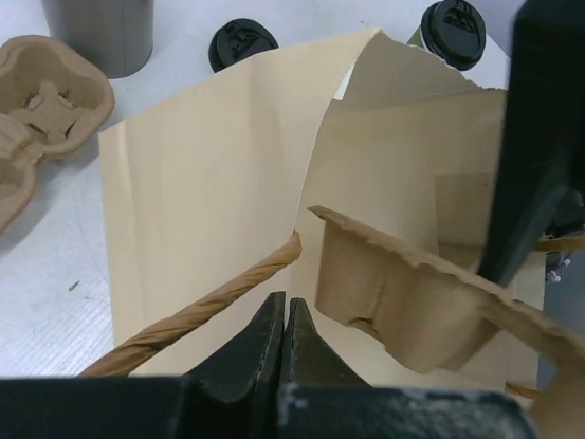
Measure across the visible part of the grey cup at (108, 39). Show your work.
Actual span ≈ 9.0 cm
Edges: (59, 39), (152, 39)
Span in the image = 152 - 59 = 93 px
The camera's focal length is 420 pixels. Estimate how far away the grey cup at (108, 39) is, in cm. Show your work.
Depth = focal length · actual span / span in the image = 420 · 9.0 / 93 = 40.6 cm
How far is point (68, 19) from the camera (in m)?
0.38
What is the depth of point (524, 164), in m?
0.13
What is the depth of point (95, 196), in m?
0.43
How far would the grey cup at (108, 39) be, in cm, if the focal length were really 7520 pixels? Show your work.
Depth = focal length · actual span / span in the image = 7520 · 9.0 / 93 = 727.7 cm
